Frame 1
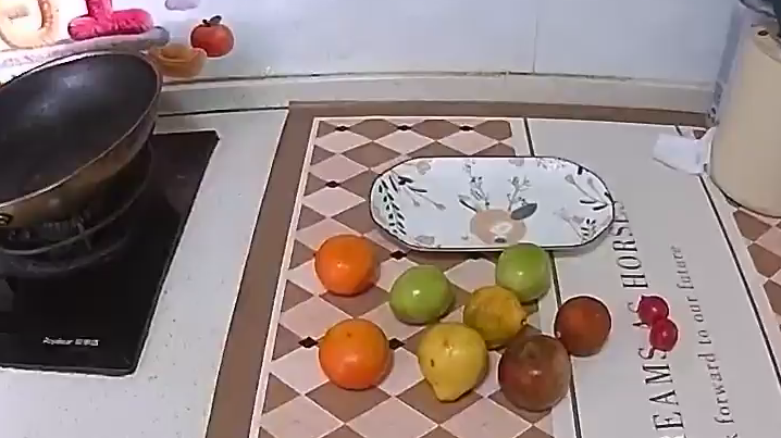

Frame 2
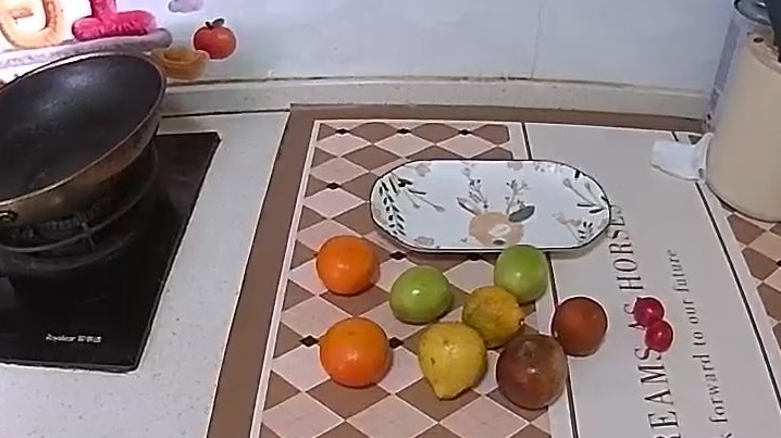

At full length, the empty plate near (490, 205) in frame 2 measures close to 11 in.
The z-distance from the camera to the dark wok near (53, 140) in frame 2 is 31 in.
